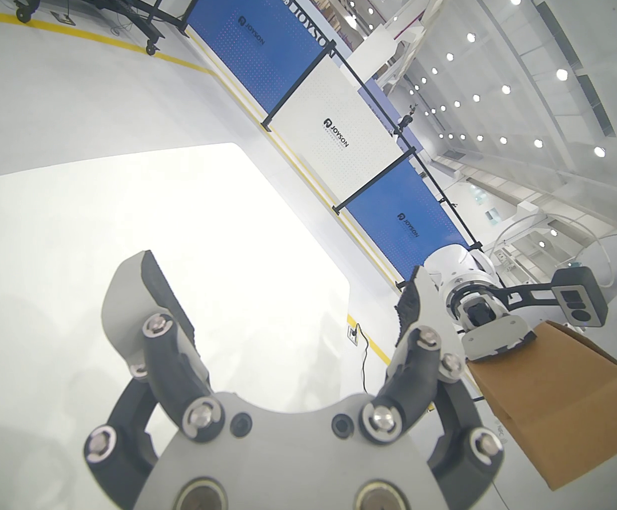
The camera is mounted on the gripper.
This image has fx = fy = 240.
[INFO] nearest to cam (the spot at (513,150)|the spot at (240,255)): spot at (240,255)
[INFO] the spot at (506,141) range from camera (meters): 5.72
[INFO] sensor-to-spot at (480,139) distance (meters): 6.29
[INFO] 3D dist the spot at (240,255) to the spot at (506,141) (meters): 7.70
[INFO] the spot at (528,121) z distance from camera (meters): 4.78
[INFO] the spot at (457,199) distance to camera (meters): 6.20
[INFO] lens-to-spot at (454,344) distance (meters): 0.08
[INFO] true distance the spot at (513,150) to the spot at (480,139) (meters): 0.88
